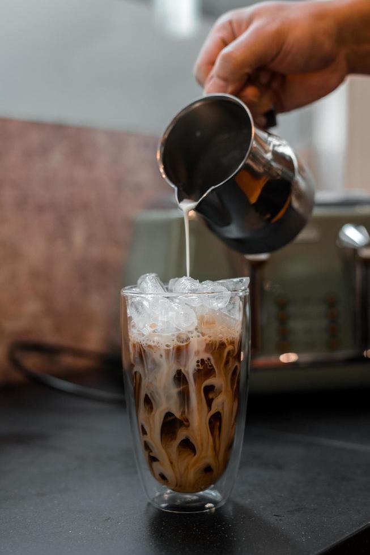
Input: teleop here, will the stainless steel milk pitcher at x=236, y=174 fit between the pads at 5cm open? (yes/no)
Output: no
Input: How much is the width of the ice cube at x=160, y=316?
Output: For the ice cube at x=160, y=316, the width is 2.1cm.
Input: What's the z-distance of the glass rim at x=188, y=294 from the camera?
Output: The camera is separated from the glass rim at x=188, y=294 by 54.6cm.
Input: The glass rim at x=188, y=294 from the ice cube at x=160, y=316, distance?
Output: The 3D distance between the glass rim at x=188, y=294 and the ice cube at x=160, y=316 comes to 2.1cm.
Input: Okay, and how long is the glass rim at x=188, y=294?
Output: The estimated length of the glass rim at x=188, y=294 is 7.5cm.
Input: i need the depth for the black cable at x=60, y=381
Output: The depth of the black cable at x=60, y=381 is 85.8cm.
